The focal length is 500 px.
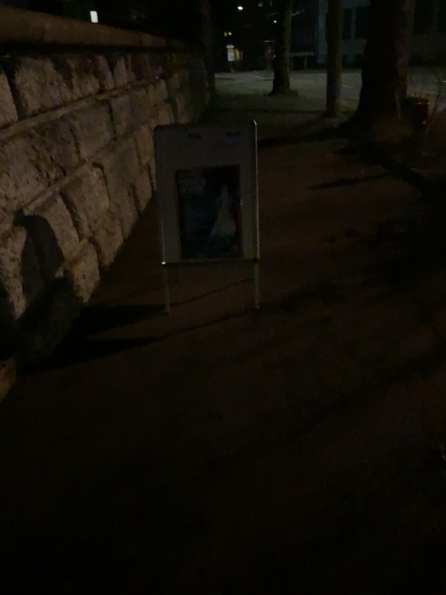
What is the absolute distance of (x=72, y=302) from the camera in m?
3.20

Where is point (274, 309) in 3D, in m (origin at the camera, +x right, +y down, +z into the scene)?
(0.35, 0.12, 3.32)

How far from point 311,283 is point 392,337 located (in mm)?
923

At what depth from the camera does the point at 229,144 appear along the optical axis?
3127mm

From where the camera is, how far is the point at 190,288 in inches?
146

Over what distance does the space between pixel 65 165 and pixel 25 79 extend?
591mm

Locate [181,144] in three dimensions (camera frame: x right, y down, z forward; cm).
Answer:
(-26, -93, 315)

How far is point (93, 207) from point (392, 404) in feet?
8.90

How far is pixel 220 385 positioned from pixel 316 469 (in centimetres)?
72

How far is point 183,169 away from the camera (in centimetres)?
315

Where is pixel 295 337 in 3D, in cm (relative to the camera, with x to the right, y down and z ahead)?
(43, 27, 295)

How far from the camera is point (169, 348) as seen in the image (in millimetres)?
2908

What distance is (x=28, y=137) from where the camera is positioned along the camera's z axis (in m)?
2.85

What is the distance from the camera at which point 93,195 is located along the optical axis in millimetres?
3949

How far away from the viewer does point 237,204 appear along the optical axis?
10.3 ft

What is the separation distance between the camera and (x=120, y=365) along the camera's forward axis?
2770mm

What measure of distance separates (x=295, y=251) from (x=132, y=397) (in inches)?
90.8

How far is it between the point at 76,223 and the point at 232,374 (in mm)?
1679
